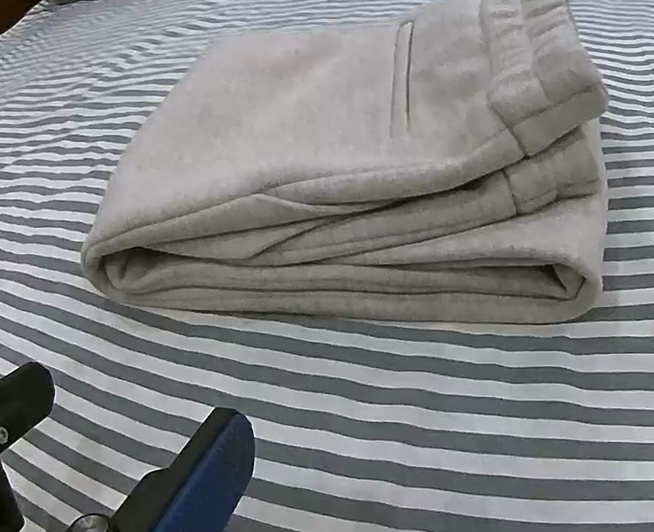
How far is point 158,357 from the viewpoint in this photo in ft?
0.879

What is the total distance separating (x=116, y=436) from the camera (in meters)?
0.239

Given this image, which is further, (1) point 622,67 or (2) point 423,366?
(1) point 622,67

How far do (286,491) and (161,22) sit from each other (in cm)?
64.7

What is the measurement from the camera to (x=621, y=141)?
0.988ft

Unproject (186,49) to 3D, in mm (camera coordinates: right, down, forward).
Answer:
(-165, -233, 553)

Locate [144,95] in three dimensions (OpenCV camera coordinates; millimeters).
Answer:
(-184, -160, 490)

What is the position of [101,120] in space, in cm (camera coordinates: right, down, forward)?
(-22.4, -13.4, 47.7)

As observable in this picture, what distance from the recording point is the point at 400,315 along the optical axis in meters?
0.255

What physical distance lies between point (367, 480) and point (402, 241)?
0.109m

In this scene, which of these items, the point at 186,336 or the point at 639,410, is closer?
the point at 639,410

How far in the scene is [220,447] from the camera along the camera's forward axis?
0.350 feet

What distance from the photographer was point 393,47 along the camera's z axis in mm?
318

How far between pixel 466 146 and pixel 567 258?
6.7cm

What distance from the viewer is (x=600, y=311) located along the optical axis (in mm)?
229

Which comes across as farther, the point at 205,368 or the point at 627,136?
the point at 627,136

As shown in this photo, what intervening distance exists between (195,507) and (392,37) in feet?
1.010

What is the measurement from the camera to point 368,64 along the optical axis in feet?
1.048

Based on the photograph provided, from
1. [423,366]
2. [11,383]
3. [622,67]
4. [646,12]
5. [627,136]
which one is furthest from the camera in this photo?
[646,12]

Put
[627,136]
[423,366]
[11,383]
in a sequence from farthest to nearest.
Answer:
1. [627,136]
2. [423,366]
3. [11,383]

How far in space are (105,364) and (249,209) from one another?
117 mm

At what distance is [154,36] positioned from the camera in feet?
2.020

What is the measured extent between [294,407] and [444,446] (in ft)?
0.222
